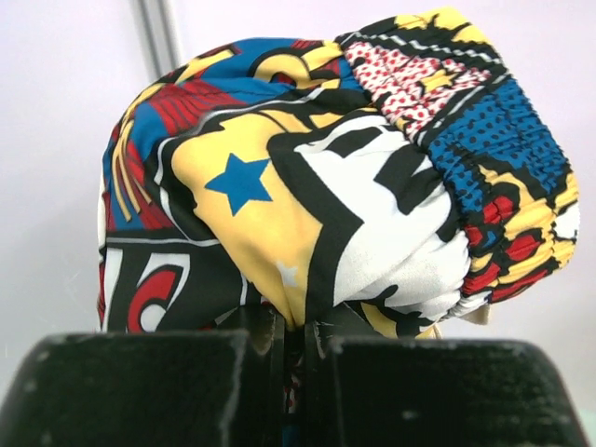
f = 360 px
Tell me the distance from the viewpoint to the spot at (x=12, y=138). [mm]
approximately 314 mm

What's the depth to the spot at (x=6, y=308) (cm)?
approximately 34.1 cm

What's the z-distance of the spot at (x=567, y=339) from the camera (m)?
approximately 0.530 m

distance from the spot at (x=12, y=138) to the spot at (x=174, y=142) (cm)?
approximately 31.3 cm

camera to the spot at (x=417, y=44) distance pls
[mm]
approximately 113 mm

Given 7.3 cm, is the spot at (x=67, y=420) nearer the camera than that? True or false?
true

